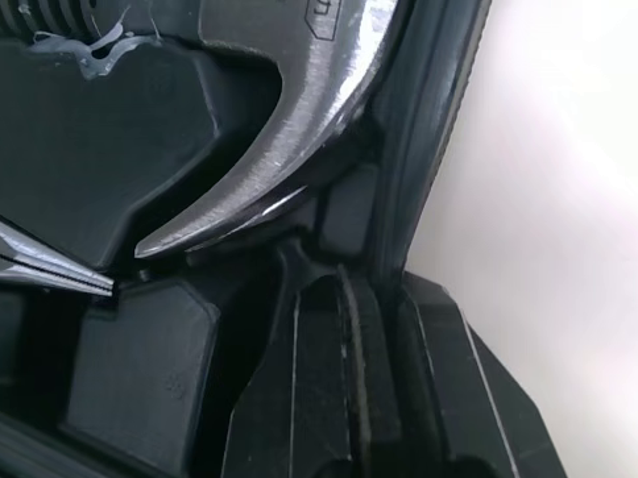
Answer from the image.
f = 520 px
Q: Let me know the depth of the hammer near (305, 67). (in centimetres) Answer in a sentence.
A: It's roughly 8.4 centimetres from the lens.
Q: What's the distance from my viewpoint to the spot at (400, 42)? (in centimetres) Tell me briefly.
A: About 8.0 centimetres.
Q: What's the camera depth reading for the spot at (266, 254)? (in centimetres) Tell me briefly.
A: Roughly 10.3 centimetres from the viewpoint.
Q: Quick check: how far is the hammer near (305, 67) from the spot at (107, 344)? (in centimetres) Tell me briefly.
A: Looks like 6.9 centimetres.
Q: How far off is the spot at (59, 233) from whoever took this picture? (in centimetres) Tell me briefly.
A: Depth: 11.1 centimetres.
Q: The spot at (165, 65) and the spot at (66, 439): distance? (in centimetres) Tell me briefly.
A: 8.0 centimetres
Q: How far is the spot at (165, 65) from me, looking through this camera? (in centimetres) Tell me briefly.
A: Depth: 9.7 centimetres.
